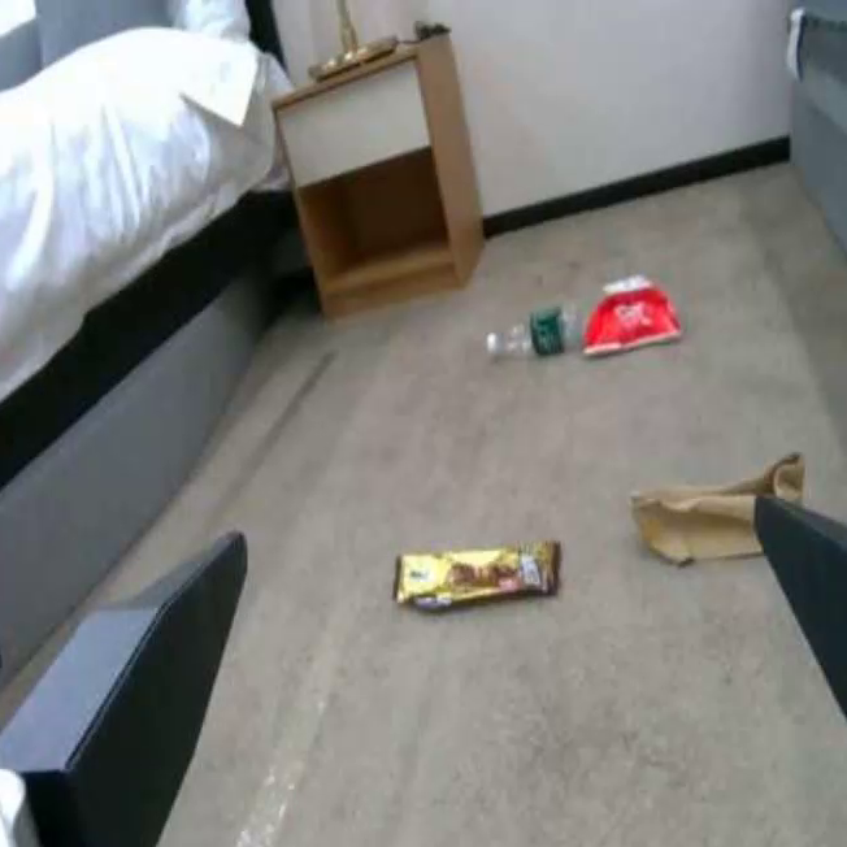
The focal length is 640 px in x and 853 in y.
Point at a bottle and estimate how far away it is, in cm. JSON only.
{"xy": [554, 329], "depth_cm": 117.0}
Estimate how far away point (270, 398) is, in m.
1.456
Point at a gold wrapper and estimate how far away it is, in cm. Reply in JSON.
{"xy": [433, 580], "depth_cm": 78.8}
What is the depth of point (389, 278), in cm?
167.0
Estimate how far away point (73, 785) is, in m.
0.071
